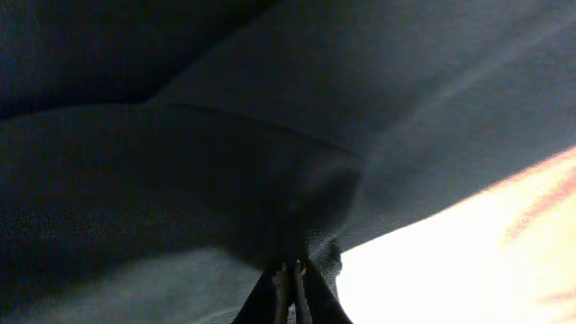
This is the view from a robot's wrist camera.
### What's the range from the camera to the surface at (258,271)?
Approximately 11.1 cm

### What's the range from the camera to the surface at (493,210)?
Approximately 12.3 cm

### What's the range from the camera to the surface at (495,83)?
Approximately 9.9 cm

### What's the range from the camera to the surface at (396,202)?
Approximately 11.4 cm

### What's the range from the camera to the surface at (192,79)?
Approximately 8.5 cm

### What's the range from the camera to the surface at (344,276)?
Approximately 12.4 cm

